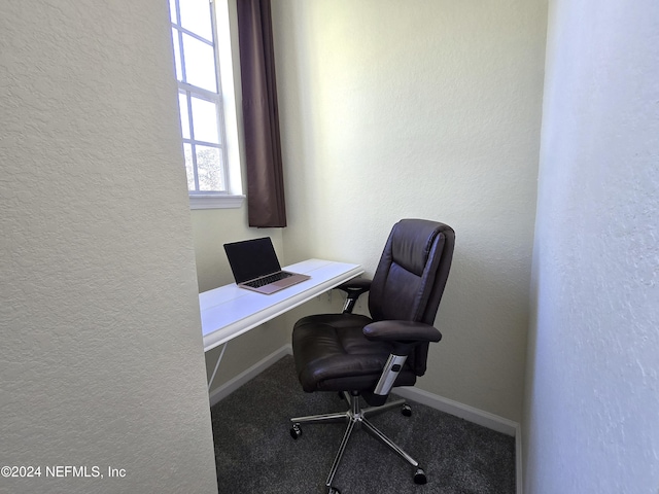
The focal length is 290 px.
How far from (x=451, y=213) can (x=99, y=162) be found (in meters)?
1.46

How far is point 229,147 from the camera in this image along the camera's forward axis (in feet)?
6.22

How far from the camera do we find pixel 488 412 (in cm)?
157

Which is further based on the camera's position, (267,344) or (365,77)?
(267,344)

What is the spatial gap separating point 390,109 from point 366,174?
1.23 ft

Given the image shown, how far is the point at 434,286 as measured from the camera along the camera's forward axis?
1154 millimetres

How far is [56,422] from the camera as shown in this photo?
0.52 meters

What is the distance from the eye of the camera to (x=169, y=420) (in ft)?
2.30

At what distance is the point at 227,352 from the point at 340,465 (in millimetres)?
945

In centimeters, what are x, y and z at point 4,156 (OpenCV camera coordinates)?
(-50, -14, 45)

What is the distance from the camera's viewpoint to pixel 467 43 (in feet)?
4.53

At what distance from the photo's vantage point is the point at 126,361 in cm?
61

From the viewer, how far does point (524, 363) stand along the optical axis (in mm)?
1428

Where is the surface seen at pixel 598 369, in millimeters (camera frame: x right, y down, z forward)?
(335, 153, 359)

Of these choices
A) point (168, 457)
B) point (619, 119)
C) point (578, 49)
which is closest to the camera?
point (619, 119)

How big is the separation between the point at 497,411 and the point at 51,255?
194 centimetres

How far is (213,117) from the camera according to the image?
185 cm

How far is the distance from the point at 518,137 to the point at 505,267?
0.61 metres

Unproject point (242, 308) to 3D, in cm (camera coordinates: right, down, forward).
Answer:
(-36, 25, 120)

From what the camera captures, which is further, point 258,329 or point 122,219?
point 258,329

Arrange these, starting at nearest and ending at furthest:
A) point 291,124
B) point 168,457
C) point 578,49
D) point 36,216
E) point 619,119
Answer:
point 619,119, point 36,216, point 578,49, point 168,457, point 291,124

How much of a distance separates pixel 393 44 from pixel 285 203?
1.15 m

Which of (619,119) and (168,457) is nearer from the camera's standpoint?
(619,119)
